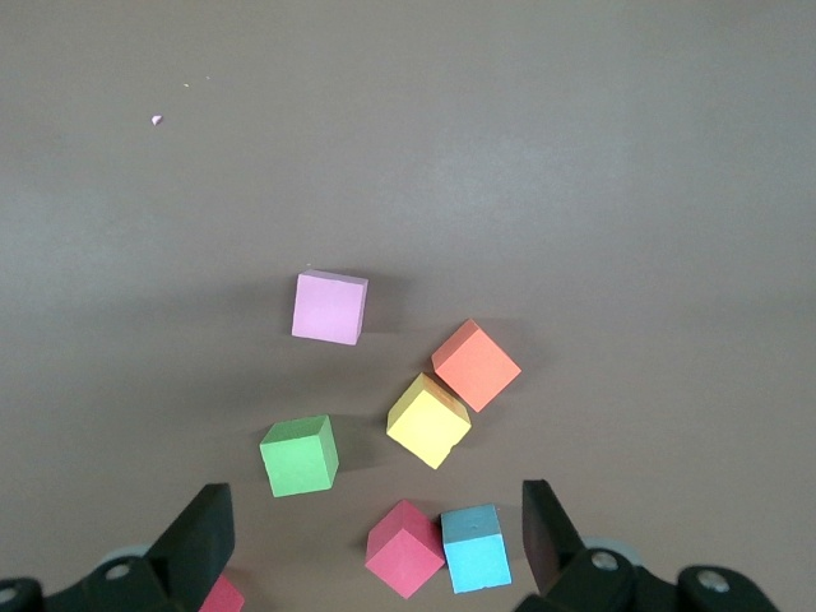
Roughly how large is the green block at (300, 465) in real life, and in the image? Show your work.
Physical span ≈ 7.6 cm
Edges: (292, 420), (306, 491)
Apparent span = sqrt((306 - 292)^2 + (491 - 420)^2) = 72 px
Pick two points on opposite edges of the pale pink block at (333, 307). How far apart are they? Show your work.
Physical span ≈ 6.6 cm
Edges: (294, 302), (363, 311)
Apparent span = sqrt((363 - 294)^2 + (311 - 302)^2) = 70 px
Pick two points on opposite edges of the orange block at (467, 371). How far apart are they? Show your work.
Physical span ≈ 5.9 cm
Edges: (451, 388), (495, 344)
Apparent span = sqrt((495 - 451)^2 + (388 - 344)^2) = 62 px
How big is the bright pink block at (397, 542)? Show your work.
Physical span ≈ 7.9 cm
Edges: (378, 523), (431, 576)
Apparent span = sqrt((431 - 378)^2 + (576 - 523)^2) = 75 px
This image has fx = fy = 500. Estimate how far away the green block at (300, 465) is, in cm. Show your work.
Distance from the camera = focal length * physical span / apparent span = 500 * 7.6 / 72 = 52.8 cm
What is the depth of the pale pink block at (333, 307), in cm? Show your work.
Distance from the camera = focal length * physical span / apparent span = 500 * 6.6 / 70 = 47.1 cm
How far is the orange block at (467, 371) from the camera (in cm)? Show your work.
Distance from the camera = focal length * physical span / apparent span = 500 * 5.9 / 62 = 47.6 cm
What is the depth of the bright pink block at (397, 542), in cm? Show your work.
Distance from the camera = focal length * physical span / apparent span = 500 * 7.9 / 75 = 52.7 cm
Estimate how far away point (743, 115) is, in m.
0.494
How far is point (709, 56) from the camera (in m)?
0.485
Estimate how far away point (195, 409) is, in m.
0.541
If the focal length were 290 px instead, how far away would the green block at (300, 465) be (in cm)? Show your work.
Distance from the camera = focal length * physical span / apparent span = 290 * 7.6 / 72 = 30.6 cm
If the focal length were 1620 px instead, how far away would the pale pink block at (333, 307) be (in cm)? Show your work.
Distance from the camera = focal length * physical span / apparent span = 1620 * 6.6 / 70 = 152.7 cm
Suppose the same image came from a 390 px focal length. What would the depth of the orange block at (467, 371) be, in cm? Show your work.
Distance from the camera = focal length * physical span / apparent span = 390 * 5.9 / 62 = 37.1 cm
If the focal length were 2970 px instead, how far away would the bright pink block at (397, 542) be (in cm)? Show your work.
Distance from the camera = focal length * physical span / apparent span = 2970 * 7.9 / 75 = 312.8 cm
